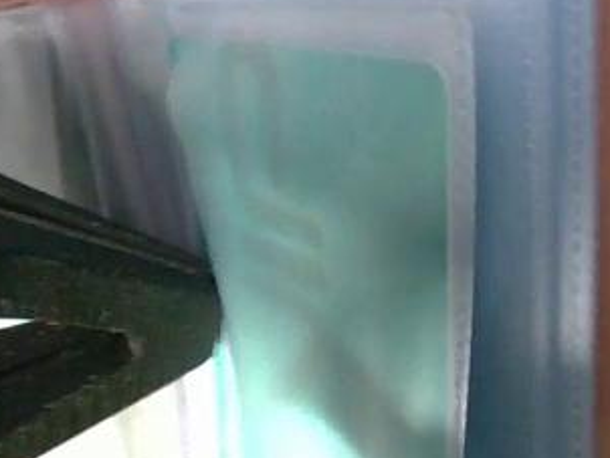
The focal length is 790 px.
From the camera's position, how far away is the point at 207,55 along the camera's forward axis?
0.10 m

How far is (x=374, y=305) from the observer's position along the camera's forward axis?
9.7 cm

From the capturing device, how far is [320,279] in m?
0.10

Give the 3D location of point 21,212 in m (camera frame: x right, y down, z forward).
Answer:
(-0.039, -0.002, 0.106)

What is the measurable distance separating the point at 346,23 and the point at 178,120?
32 millimetres

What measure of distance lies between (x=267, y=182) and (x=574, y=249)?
0.127 ft

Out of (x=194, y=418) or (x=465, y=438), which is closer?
(x=465, y=438)

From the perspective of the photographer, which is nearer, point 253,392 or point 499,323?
point 499,323

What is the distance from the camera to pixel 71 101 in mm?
119

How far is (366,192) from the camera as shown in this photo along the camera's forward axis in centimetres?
9.3

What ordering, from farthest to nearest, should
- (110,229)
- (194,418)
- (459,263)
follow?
(194,418)
(110,229)
(459,263)

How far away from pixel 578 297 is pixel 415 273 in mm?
18

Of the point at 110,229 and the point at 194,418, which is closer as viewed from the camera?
the point at 110,229

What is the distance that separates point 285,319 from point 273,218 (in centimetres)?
1.5

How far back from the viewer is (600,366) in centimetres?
9.0

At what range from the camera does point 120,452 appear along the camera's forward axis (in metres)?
0.16

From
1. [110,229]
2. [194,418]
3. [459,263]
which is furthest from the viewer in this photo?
[194,418]

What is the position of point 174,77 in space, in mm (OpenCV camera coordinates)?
(-18, -21, 109)

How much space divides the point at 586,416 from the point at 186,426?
75mm

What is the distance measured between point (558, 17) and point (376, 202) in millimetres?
28

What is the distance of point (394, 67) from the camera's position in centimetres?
8.6

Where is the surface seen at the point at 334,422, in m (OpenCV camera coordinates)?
(0.004, 0.027, 0.108)

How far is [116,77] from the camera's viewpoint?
0.12m
